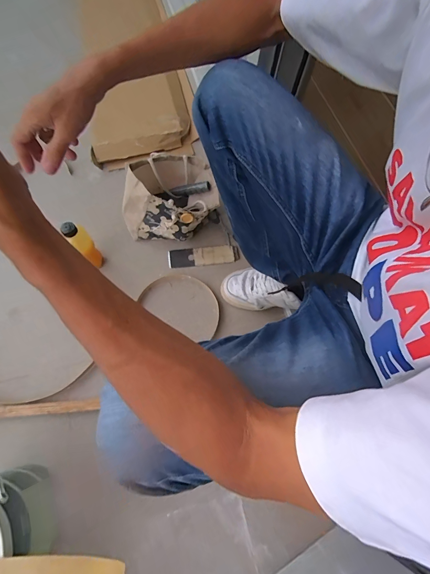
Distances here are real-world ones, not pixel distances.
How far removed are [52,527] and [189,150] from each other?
3.137 feet

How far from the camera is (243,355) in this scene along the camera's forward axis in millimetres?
334

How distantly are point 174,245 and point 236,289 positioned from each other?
23.1cm

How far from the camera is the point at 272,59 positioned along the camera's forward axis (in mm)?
507

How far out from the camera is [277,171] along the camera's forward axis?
409 mm

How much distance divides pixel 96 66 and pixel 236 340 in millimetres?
348

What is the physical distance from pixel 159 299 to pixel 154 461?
1.555ft

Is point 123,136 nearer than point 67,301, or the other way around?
point 67,301

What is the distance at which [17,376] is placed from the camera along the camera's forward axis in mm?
663

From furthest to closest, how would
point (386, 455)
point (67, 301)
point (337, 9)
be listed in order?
point (337, 9)
point (67, 301)
point (386, 455)

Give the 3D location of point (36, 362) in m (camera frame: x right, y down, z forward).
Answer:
(-0.401, 0.166, 0.677)

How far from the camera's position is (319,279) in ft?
1.471

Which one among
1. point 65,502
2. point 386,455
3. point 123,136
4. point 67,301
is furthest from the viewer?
point 123,136

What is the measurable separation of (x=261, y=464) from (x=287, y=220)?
0.332 meters

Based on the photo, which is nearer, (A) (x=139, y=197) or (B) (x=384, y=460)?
(B) (x=384, y=460)

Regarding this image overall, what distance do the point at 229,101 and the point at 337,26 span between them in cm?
13.3

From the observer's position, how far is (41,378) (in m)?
0.661

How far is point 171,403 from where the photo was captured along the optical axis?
0.208m

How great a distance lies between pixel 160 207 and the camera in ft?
2.202

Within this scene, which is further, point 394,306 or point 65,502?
point 65,502

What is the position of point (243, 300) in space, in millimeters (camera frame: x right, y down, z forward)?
(61, 27, 698)

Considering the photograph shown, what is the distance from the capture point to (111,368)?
0.199m

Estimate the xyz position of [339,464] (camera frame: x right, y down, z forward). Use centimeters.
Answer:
(6.4, 9.0, 17.0)
